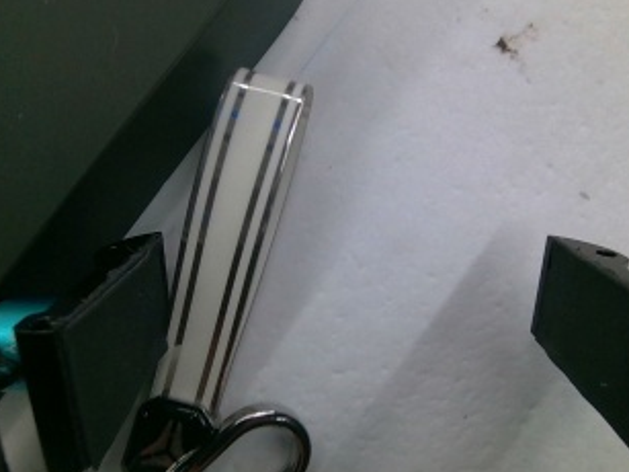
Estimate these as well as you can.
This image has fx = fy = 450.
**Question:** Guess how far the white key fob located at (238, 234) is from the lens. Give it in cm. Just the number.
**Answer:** 9.0

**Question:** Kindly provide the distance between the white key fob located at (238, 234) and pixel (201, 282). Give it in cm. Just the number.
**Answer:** 1.2

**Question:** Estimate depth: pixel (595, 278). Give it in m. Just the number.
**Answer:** 0.074

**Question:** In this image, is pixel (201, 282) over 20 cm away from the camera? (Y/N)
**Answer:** N

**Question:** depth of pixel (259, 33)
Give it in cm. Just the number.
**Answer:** 10.6

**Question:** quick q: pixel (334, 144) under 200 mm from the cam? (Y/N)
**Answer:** Y

